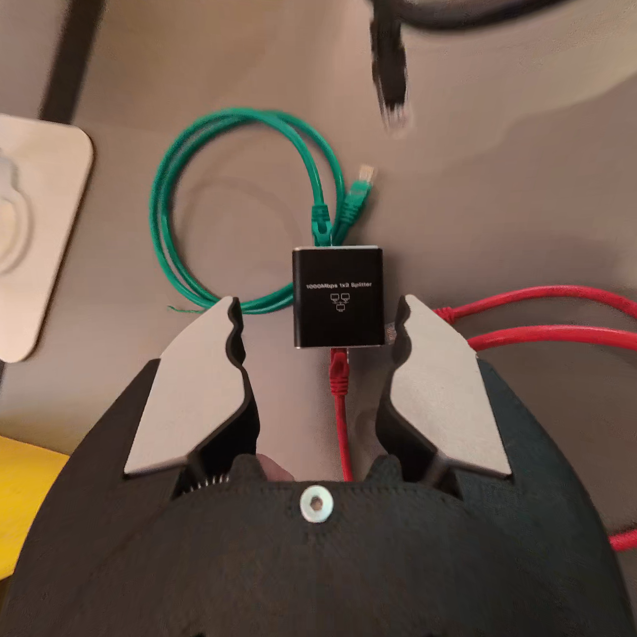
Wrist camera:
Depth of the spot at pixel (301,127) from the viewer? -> The camera is 190 millimetres from the spot at pixel (301,127).
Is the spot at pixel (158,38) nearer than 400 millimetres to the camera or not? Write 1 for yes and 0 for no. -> 1
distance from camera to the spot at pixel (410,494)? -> Maybe 50 millimetres.
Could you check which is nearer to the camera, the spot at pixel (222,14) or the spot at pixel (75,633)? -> That would be the spot at pixel (75,633).
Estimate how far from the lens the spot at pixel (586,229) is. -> I'd estimate 148 millimetres.
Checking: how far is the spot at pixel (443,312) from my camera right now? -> Roughly 157 millimetres.
